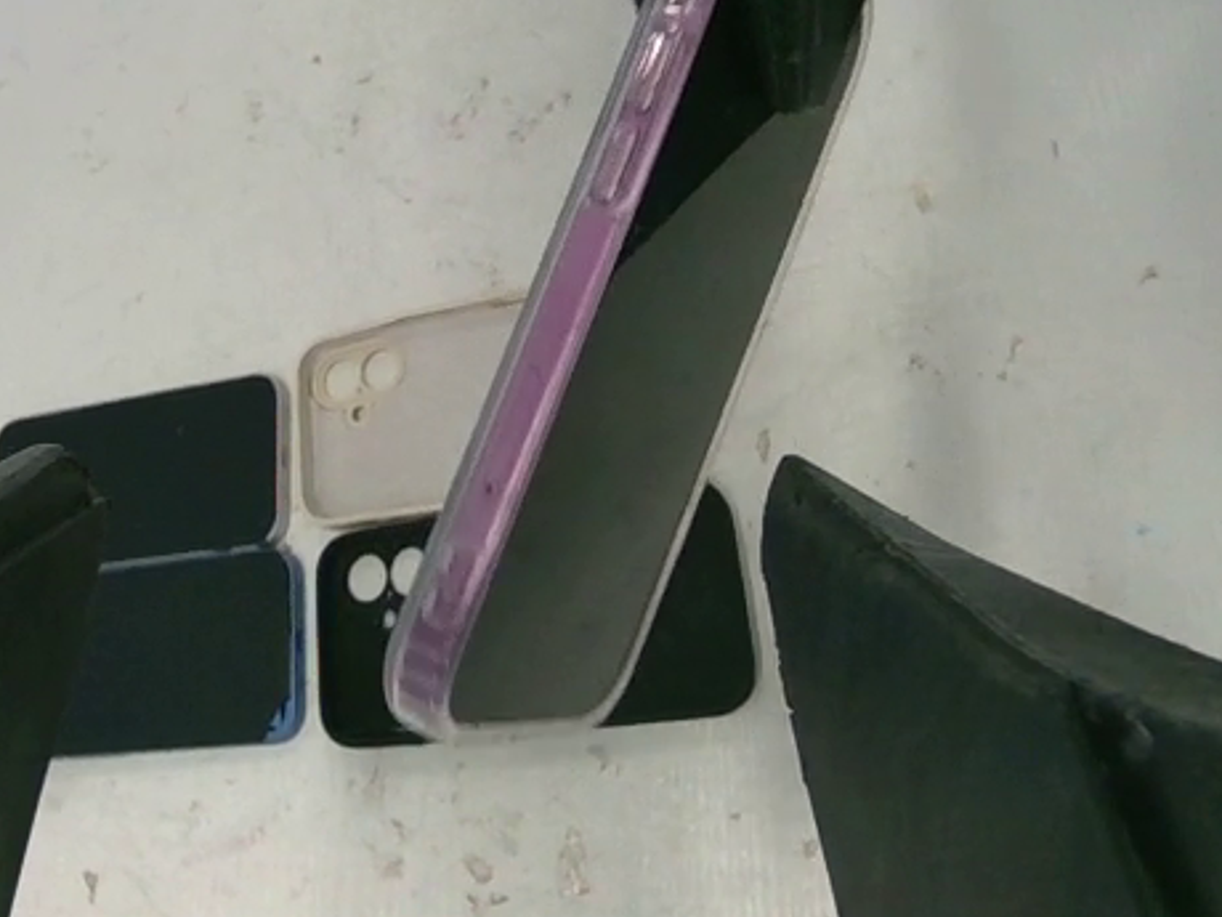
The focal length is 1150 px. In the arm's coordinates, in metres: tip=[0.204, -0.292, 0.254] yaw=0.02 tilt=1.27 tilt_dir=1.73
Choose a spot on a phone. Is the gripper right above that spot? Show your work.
Phone: pixel (646, 463)
Where the gripper would land: (466, 497)
Offset right in the picture ≈ 0.016 m
Offset up in the picture ≈ 0.013 m
Picture right, in the arm's axes = (cos(yaw), sin(yaw)) = (cos(0.02), sin(0.02)) = (1.000, 0.020)
Picture up, in the arm's axes = (-sin(yaw), cos(yaw)) = (-0.020, 1.000)
Move = offset right · picture right + offset up · picture up = 0.016 · (1.000, 0.020) + 0.013 · (-0.020, 1.000) = (0.016, 0.013) m
Goal = tip + move = (0.204, -0.292) + (0.016, 0.013) = (0.220, -0.279) m
Distance to move = √(0.016² + 0.013²) = 0.021 m
Lined up (within 0.02 m)? 0.021 ≥ 0.02, so no
